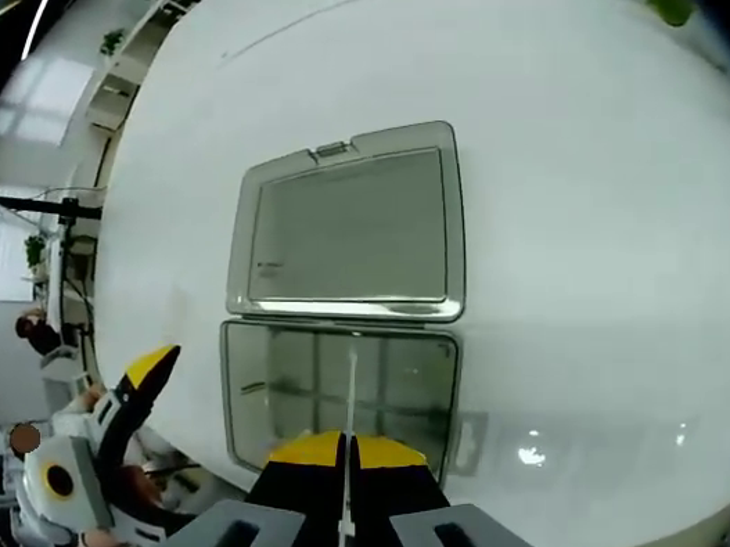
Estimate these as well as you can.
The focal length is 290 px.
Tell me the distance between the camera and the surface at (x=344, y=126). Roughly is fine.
221 millimetres
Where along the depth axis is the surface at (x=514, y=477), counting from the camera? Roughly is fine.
142 millimetres
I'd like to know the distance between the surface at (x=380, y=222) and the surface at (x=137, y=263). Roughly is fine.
412 millimetres
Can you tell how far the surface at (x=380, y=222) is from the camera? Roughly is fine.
175 millimetres
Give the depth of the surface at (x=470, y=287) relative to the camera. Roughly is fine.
172 millimetres
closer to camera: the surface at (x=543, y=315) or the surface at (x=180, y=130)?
the surface at (x=543, y=315)
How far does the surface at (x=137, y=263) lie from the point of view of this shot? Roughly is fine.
363 millimetres
